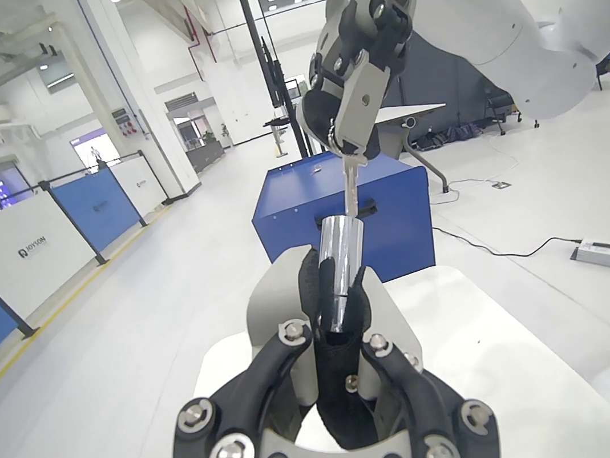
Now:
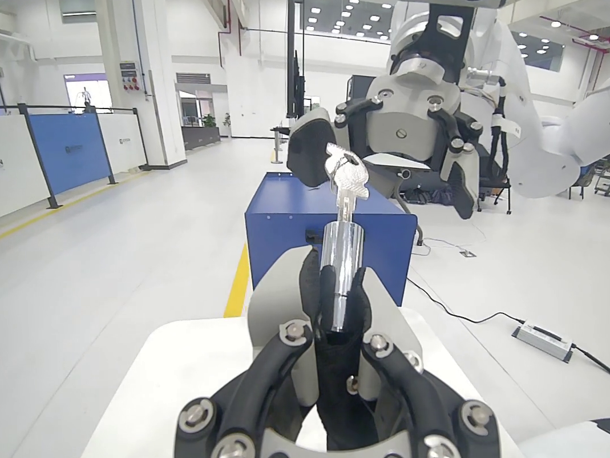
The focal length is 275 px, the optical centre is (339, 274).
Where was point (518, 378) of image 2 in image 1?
[587, 302]
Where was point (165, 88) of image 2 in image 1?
[159, 121]
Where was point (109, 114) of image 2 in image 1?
[120, 163]
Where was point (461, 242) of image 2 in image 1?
[492, 174]
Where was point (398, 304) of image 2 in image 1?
[432, 262]
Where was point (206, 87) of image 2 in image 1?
[196, 105]
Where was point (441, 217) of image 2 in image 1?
[463, 155]
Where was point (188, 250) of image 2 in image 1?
[226, 266]
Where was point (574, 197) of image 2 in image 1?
[606, 86]
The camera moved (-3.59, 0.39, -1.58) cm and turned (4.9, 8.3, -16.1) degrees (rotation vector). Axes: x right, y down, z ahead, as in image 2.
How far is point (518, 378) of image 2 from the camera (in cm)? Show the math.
Match in image 1: (587, 302)
Lens distortion: too large to triangulate
Depth ≈ 129.1 cm
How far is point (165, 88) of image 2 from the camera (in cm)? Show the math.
Match in image 1: (159, 121)
Lens distortion: too large to triangulate
Depth ≈ 468.5 cm
